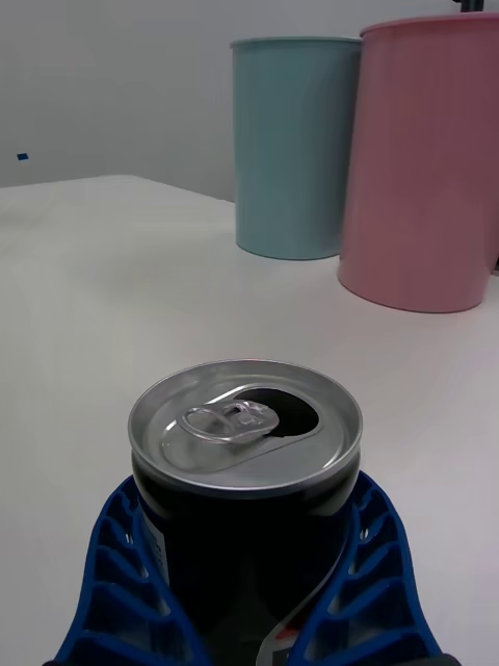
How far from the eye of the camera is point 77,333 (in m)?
0.336

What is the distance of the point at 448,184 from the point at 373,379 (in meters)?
0.167

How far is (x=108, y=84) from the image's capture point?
4.440 ft

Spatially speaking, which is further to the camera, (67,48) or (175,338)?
(67,48)

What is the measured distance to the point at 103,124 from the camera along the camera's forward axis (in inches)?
54.80

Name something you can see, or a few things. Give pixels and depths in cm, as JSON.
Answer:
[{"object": "light blue bin", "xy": [294, 146], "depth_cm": 42.4}]

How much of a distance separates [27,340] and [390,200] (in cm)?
32.1

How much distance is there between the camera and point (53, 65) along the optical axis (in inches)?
48.39

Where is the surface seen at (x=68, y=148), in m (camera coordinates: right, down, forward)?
(-0.591, -0.627, 1.348)

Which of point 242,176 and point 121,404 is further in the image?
point 242,176

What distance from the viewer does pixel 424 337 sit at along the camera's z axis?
0.338m

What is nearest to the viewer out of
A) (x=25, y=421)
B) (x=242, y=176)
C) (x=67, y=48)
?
(x=25, y=421)

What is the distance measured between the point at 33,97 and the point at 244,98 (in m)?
1.134

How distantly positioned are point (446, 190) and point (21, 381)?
0.348 m

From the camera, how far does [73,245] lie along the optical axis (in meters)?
0.531

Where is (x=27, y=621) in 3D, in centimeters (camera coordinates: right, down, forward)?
(-8.2, 10.7, 15.2)

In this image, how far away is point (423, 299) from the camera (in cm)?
36.9

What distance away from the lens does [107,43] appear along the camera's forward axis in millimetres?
1303
